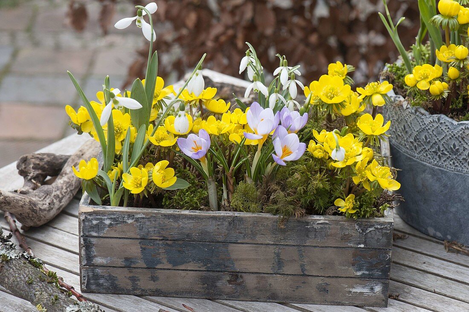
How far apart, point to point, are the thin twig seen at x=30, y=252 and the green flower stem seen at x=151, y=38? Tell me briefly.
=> approx 27.5 cm
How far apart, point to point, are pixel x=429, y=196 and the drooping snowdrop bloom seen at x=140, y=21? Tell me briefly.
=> approx 35.9 cm
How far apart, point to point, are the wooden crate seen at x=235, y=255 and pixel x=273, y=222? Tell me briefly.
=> approx 5.3 cm
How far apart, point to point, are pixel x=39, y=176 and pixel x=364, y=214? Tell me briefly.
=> approx 43.0 cm
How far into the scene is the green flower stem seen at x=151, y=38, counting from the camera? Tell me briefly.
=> About 76.1 cm.
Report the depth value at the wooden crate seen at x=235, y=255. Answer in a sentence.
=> The camera is 79.2 cm from the wooden crate seen at x=235, y=255.
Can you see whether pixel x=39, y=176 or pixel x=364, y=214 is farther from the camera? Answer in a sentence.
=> It would be pixel x=39, y=176.
